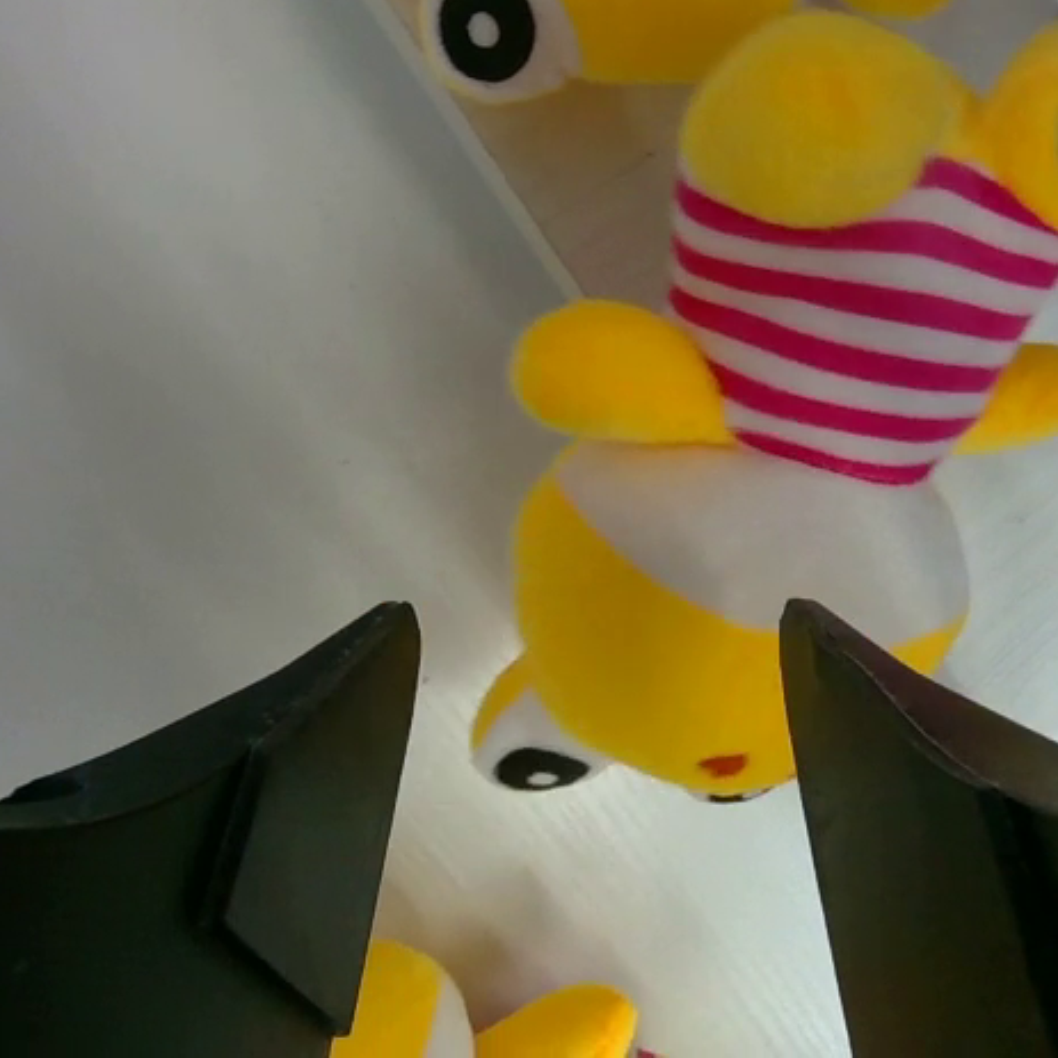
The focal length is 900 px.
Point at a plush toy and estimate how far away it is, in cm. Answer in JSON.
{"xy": [880, 222], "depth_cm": 16.7}
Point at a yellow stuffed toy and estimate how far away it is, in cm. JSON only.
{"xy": [412, 1011], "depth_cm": 24.7}
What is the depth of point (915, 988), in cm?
8.6
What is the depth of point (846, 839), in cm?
11.0
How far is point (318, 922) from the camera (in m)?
0.10
